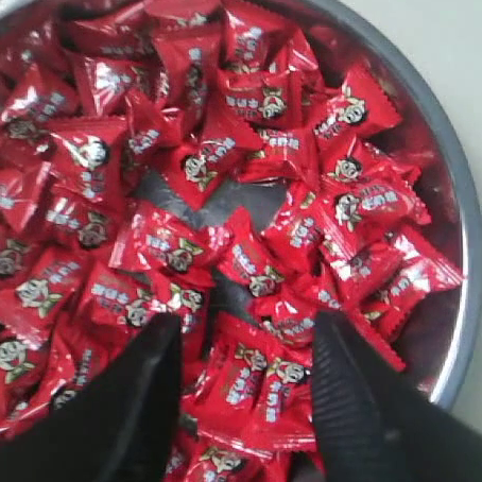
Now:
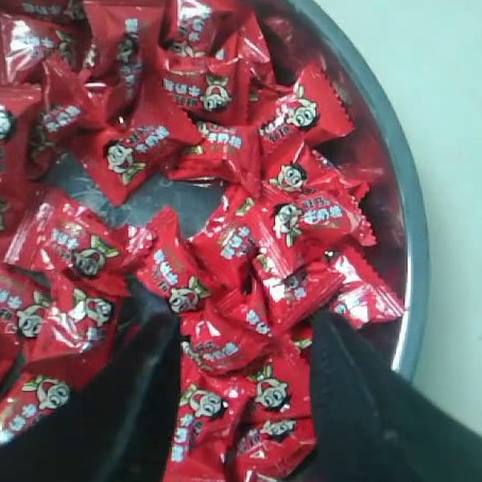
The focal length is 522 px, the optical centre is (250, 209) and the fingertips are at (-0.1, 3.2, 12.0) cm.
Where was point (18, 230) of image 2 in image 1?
[118, 239]
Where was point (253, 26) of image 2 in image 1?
[299, 38]
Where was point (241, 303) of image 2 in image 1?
[312, 285]
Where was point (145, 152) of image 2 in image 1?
[216, 161]
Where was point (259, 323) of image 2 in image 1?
[330, 300]
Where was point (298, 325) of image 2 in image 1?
[366, 299]
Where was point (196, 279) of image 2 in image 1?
[271, 267]
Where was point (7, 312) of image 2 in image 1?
[118, 307]
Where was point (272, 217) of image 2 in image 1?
[333, 206]
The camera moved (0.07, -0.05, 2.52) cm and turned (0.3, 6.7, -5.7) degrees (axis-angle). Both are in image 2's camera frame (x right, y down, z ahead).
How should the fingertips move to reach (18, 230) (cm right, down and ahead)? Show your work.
Match in image 1: (118, 239)
Lens distortion: small
Without the rotation = (118, 239) rotated by (-0.3, -6.7, 5.7) degrees = (48, 226)
Disparity in x = 48 - 18 = 30 px
Pixels from centre = 48 - 250 = -202 px
Depth = (focal length × move right - pixels from centre × move ahead) / disparity = (522 × 0.07 - (-202) × 2.52) / 30 = (36.54 - (-509.04)) / 30 = 545.58 / 30 = 18.2 cm
Right of the camera = (x - centre x) × depth / focal length = (18 - 250) × 18.2 / 522 = -8.1 cm
Down from the camera = (y - centre y) × depth / focal length = (230 - 209) × 18.2 / 522 = 0.7 cm
Offset = (right, down, depth) - fingertips = (-8.1, 0.7, 18.2) - (-0.1, 3.2, 12.0) = (-8.0, -2.5, 6.2) cm
Would closing now pinch that exact spot? no
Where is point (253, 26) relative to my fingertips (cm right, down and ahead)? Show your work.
Match in image 1: (299, 38)
Lens distortion: small
Without the rotation = (299, 38) rotated by (-0.3, -6.7, 5.7) degrees = (254, 45)
Disparity in y = 45 - 26 = 19 px
Pixels from centre = 45 - 209 = -164 px
Depth = (focal length × move down - pixels from centre × move ahead) / disparity = (522 × (-0.05) - (-164) × 2.52) / 19 = (-26.1 - (-413.28)) / 19 = 387.18 / 19 = 20.4 cm
Right of the camera = (x - centre x) × depth / focal length = (253 - 250) × 20.4 / 522 = 0.1 cm
Down from the camera = (y - centre y) × depth / focal length = (26 - 209) × 20.4 / 522 = -7.2 cm
Offset = (right, down, depth) - fingertips = (0.1, -7.2, 20.4) - (-0.1, 3.2, 12.0) = (0.2, -10.4, 8.4) cm
Would closing now pinch that exact spot? no
